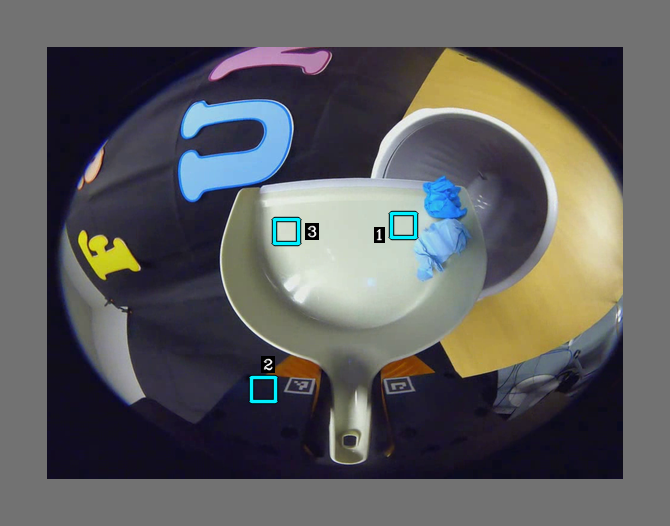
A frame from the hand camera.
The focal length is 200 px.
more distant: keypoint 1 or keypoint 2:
keypoint 1
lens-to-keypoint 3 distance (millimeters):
156
